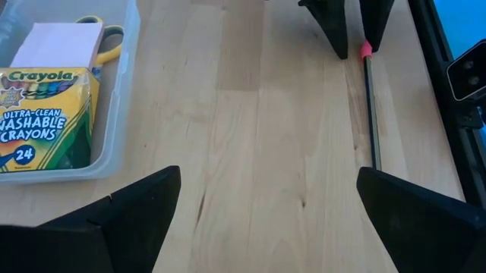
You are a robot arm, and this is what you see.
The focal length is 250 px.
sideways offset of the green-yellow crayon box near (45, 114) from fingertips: left: 18.1 cm
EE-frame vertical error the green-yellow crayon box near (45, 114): up: 0.4 cm
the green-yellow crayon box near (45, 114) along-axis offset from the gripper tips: 10.5 cm
